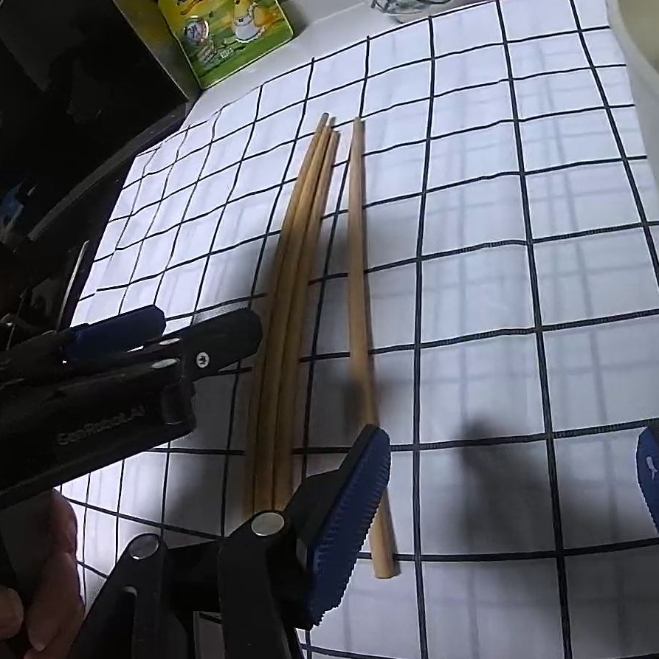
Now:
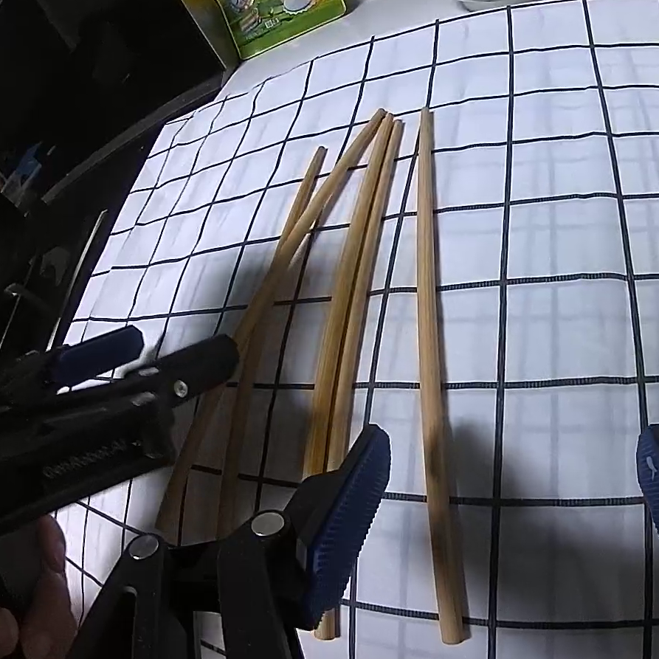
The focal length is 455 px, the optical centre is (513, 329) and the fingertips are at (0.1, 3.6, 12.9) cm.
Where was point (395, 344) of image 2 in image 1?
[330, 322]
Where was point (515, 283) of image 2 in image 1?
[429, 259]
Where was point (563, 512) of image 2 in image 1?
[475, 452]
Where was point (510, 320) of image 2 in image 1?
[425, 290]
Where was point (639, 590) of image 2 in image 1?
[548, 520]
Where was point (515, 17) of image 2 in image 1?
[436, 25]
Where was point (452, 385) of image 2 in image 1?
[377, 351]
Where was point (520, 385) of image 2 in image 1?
[434, 344]
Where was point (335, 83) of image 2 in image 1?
[282, 103]
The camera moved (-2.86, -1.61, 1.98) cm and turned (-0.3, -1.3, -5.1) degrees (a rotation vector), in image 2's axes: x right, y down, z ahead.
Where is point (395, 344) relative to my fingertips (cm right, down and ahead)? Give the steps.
Match in image 1: (330, 322)
Lens distortion: too large to triangulate
Depth by eye ≈ 16.3 cm
Right of the camera = (x - centre x) · depth / focal length = (395 - 513) · 16.3 / 455 = -4.2 cm
Down from the camera = (y - centre y) · depth / focal length = (344 - 329) · 16.3 / 455 = 0.5 cm
From the fingertips = (right, down, depth) - fingertips = (-4.2, 0.5, 16.3) - (0.1, 3.6, 12.9) = (-4.3, -3.1, 3.4) cm
Would closing now pinch that exact spot? no
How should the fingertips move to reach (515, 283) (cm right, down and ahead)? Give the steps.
Match in image 1: (429, 259)
Lens distortion: small
Without the rotation = (429, 259) rotated by (0.3, 1.3, 5.1) degrees = (446, 250)
Shift in x = 446 - 515 = -69 px
Pixels from centre = 446 - 513 = -67 px
Depth = (focal length · move right - pixels from centre · move ahead) / shift = (455 · (-2.86) - (-67) · 1.98) / (-69) = (-1301.3 - (-132.66)) / (-69) = -1168.64 / (-69) = 16.9 cm
Right of the camera = (x - centre x) · depth / focal length = (515 - 513) · 16.9 / 455 = 0.1 cm
Down from the camera = (y - centre y) · depth / focal length = (283 - 329) · 16.9 / 455 = -1.7 cm
From the fingertips = (right, down, depth) - fingertips = (0.1, -1.7, 16.9) - (0.1, 3.6, 12.9) = (0.0, -5.3, 4.0) cm
Would closing now pinch that exact spot? no
